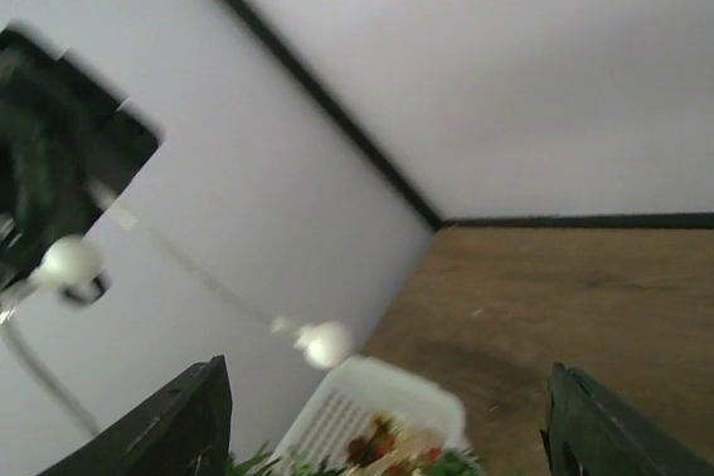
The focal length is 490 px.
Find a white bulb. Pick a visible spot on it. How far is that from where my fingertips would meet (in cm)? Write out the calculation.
Where the fingertips would meet: pixel (408, 395), depth ≈ 9.5 cm
White bulb: pixel (71, 262), depth ≈ 15.7 cm
Ahead = object depth - fingertip depth = 15.7 - 9.5 = 6.2 cm
Right of the fingertips ≈ -10.8 cm
Down from the fingertips ≈ -2.0 cm
Distance = √(ahead² + right² + down²) = √(6.2² + (-10.8)² + (-2.0)²) = 12.6 cm
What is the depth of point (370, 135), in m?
0.921
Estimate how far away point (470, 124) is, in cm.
73.2
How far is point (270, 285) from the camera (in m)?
0.845
